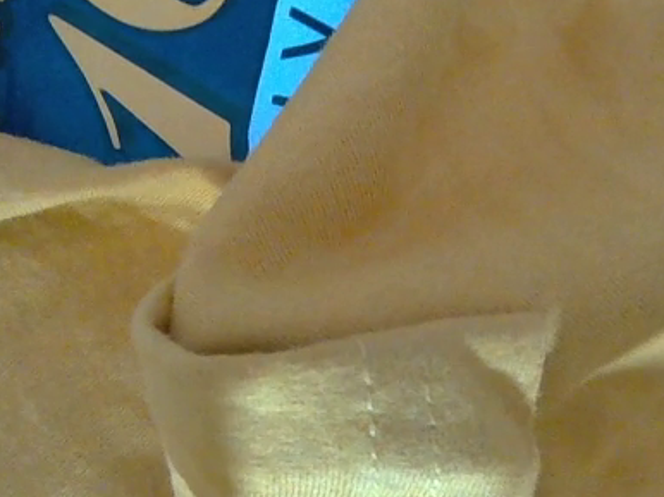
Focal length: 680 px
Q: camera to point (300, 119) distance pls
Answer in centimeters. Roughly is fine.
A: 10 centimeters.
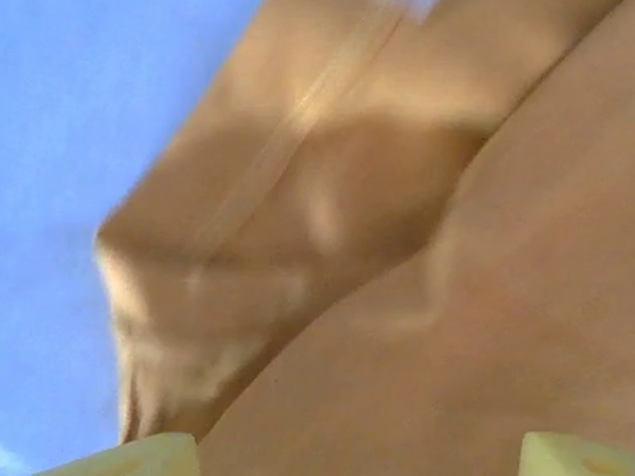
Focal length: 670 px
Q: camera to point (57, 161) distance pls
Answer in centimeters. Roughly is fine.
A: 15 centimeters.
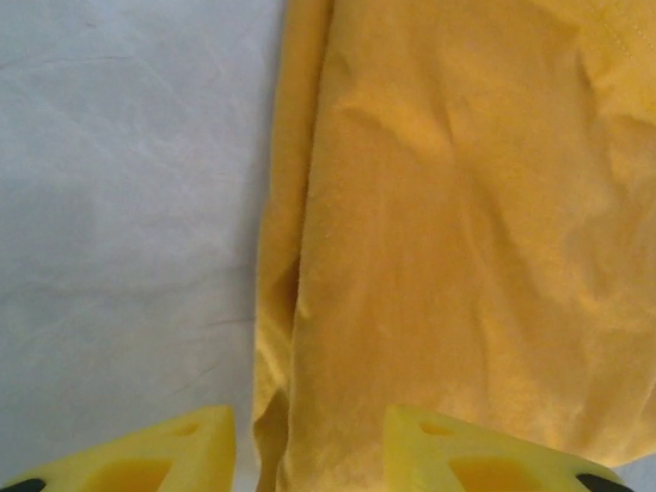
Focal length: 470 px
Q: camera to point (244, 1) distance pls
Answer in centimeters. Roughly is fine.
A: 12 centimeters.
